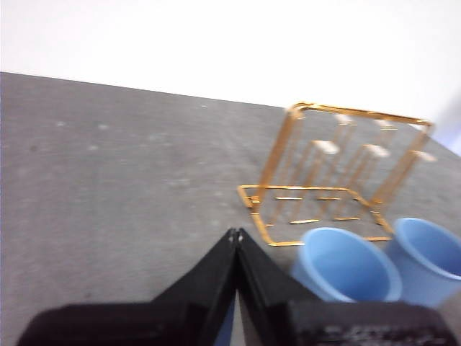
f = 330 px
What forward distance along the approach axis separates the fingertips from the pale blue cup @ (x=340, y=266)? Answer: For the fingertips to be even with the pale blue cup @ (x=340, y=266), the arm must advance 15.3 centimetres.
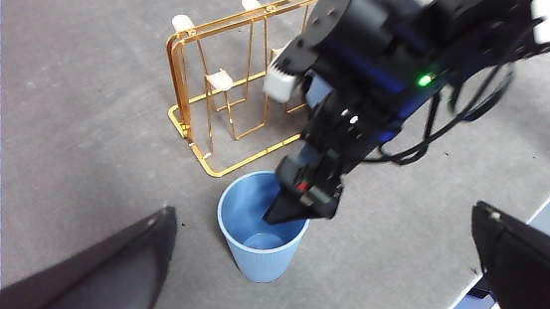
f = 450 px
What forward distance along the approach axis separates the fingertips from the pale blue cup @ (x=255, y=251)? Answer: For the fingertips to be even with the pale blue cup @ (x=255, y=251), the arm must advance 21.4 centimetres.
